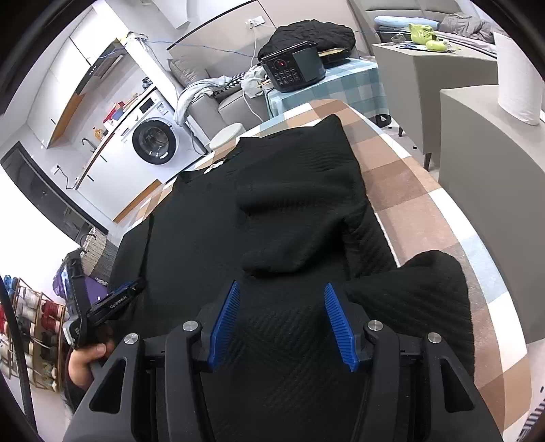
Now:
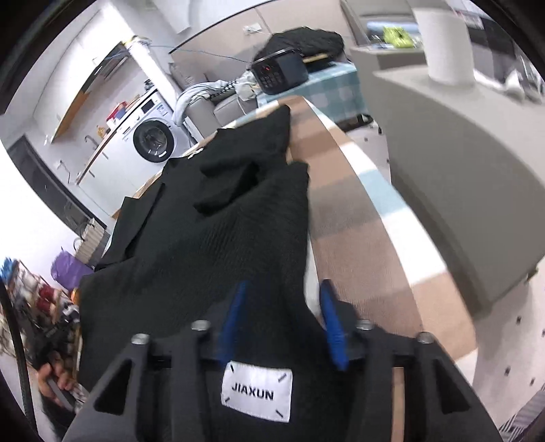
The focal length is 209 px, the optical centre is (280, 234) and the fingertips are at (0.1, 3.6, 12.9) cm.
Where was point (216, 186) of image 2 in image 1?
[259, 227]
